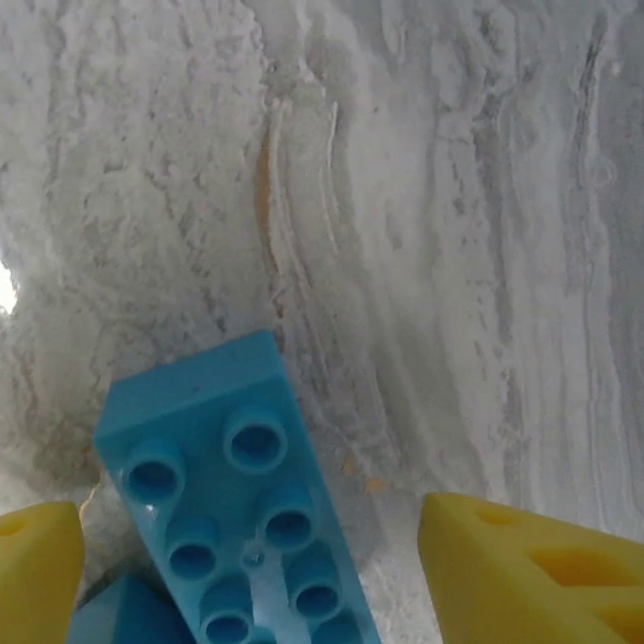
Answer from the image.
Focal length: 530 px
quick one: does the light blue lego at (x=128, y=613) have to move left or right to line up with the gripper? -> right
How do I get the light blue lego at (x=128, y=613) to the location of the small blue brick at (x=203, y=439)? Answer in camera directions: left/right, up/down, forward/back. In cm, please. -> 1.6 centimetres to the right / 3.8 centimetres up / 1.9 centimetres back
